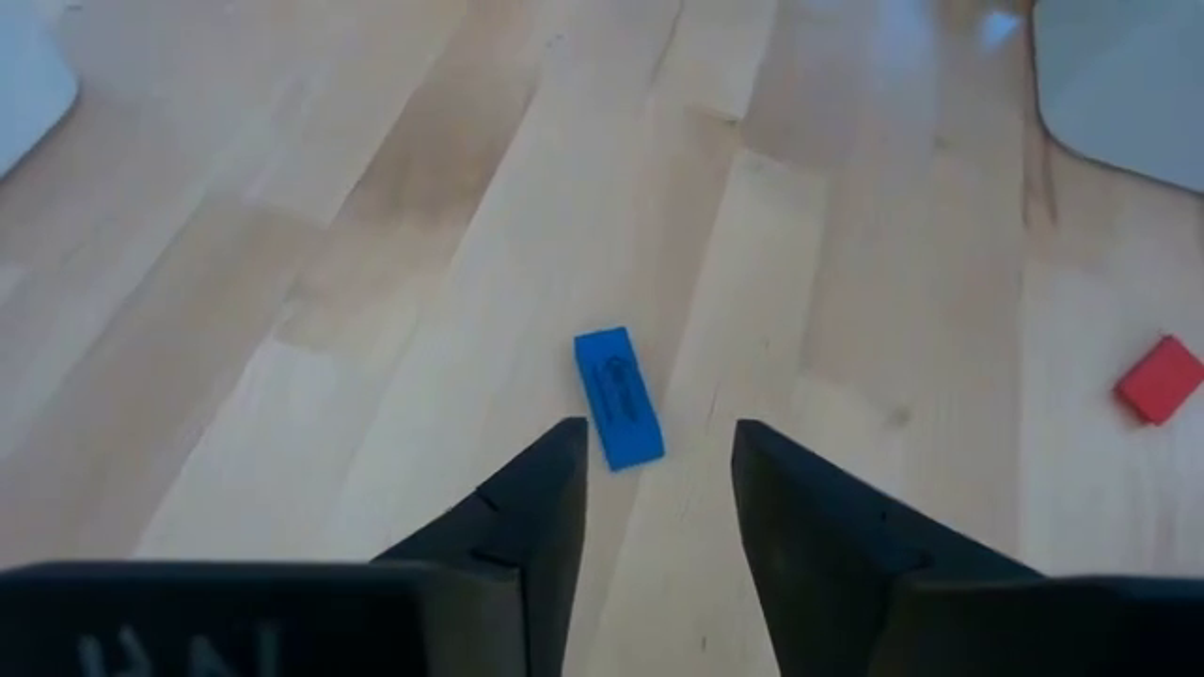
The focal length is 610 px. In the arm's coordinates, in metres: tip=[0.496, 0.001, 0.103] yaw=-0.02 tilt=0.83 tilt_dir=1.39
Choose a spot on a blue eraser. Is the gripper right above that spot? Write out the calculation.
Blue eraser: at (617, 397)
Where the gripper would land: (587, 541)
Error right in the image ≈ 0.009 m
Error up in the image ≈ 0.048 m
Image right, in the arm's axes = (cos(yaw), sin(yaw)) = (cos(-0.02), sin(-0.02)) = (1.000, -0.020)
Image up, in the arm's axes = (-sin(yaw), cos(yaw)) = (0.020, 1.000)
Move = error right × image right + error up × image up = 0.009 × (1.000, -0.020) + 0.048 × (0.020, 1.000) = (0.010, 0.048) m
Target = tip + move = (0.496, 0.001) + (0.010, 0.048) = (0.506, 0.049) m
Distance to move = √(0.010² + 0.048²) = 0.049 m
Lined up (within 0.02 m)? 0.049 ≥ 0.02, so no
